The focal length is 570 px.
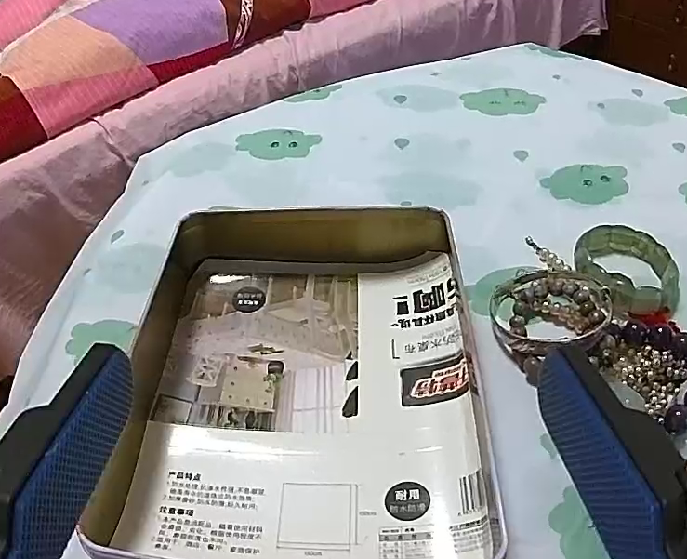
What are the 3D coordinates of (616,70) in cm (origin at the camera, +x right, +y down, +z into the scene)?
(26.5, -19.2, 47.7)

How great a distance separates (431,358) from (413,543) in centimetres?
9.9

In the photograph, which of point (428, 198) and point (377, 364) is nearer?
point (377, 364)

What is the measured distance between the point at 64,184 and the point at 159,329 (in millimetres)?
626

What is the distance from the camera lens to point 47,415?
8.6cm

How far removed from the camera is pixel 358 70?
1.04 meters

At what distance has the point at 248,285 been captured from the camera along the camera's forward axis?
331mm

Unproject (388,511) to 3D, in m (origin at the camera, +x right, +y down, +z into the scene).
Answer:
(0.019, 0.099, 0.228)

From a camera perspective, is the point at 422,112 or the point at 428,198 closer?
the point at 428,198

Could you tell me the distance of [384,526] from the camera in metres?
0.22

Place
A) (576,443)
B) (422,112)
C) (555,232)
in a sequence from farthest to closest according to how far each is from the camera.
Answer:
(422,112) > (555,232) > (576,443)

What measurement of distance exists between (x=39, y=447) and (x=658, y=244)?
1.087 feet

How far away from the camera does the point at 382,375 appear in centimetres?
28.3

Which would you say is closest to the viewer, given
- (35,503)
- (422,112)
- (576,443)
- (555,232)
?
(35,503)

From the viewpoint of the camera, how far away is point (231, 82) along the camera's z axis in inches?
35.77

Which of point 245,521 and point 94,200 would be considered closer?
point 245,521

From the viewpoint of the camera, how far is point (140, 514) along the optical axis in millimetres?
223

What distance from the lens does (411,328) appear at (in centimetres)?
30.1

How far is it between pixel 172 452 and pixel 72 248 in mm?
691

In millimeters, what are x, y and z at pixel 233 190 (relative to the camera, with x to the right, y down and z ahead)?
(-78, -63, 399)

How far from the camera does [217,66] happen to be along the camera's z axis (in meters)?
0.92

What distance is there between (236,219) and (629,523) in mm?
274

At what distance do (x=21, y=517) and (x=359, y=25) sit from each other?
1.10 meters
